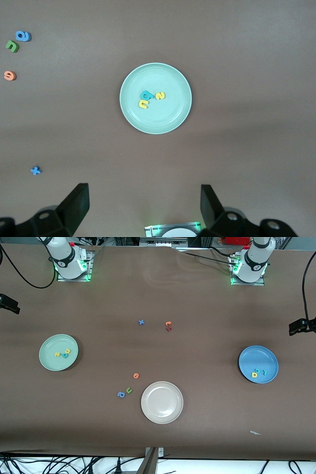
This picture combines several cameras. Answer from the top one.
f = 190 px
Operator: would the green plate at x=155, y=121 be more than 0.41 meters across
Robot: No
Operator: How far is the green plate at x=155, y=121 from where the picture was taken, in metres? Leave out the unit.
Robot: 0.563
